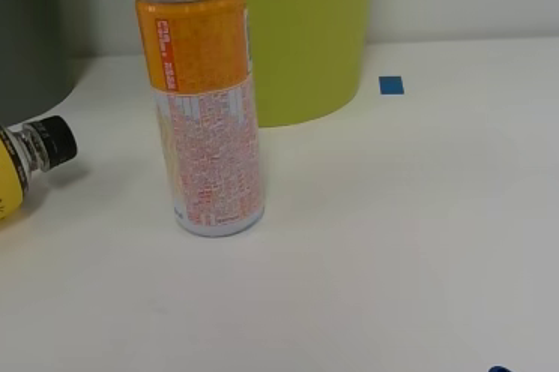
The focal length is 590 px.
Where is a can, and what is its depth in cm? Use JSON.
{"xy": [196, 41], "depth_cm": 26.4}
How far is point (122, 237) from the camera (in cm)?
33.8
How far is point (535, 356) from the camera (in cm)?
24.9
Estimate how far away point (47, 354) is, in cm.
26.8
